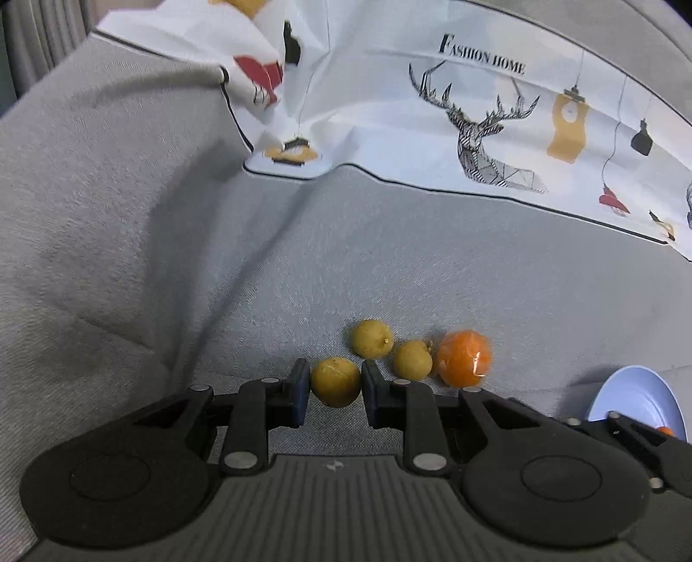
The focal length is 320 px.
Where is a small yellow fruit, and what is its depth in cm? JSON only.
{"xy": [335, 377], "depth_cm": 13.5}
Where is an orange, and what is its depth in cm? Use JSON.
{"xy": [465, 354], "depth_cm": 19.0}
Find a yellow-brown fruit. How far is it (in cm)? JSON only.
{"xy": [411, 356], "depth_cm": 19.9}
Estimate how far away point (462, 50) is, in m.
0.298
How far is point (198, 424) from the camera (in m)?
0.076
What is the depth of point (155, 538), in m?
0.034
